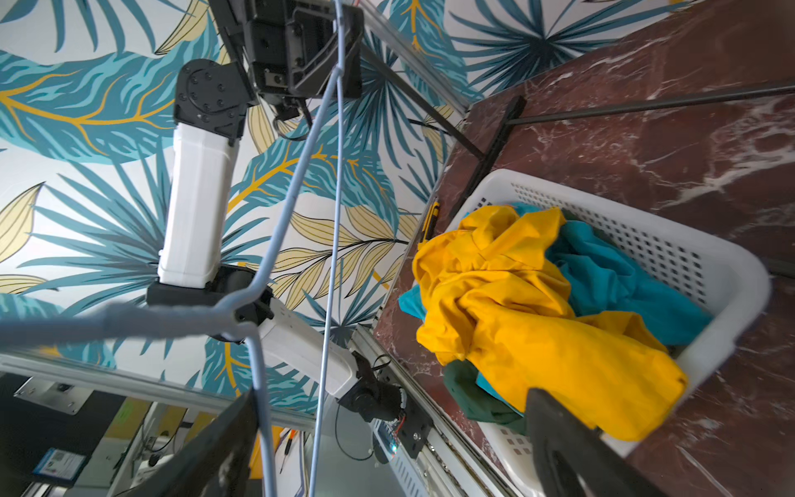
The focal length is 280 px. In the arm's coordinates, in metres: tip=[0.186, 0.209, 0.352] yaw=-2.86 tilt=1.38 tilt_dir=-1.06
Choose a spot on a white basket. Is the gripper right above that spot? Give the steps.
White basket: at (710, 270)
Where the gripper would land: below the picture
Error right in the picture ≈ 0.116 m
Error up in the picture ≈ 0.126 m
Picture right, in the arm's axes = (cos(yaw), sin(yaw)) = (cos(-2.86), sin(-2.86)) = (-0.961, -0.278)
Picture up, in the arm's axes = (-sin(yaw), cos(yaw)) = (0.278, -0.961)
Move = error right · picture right + error up · picture up = 0.116 · (-0.961, -0.278) + 0.126 · (0.278, -0.961) = (-0.076, -0.153) m
Goal = tip + move = (0.186, 0.209) + (-0.076, -0.153) = (0.110, 0.056) m
Length of the move = √((-0.076)² + (-0.153)²) = 0.171 m
Lined up (within 0.02 m)? 0.171 ≥ 0.02, so no
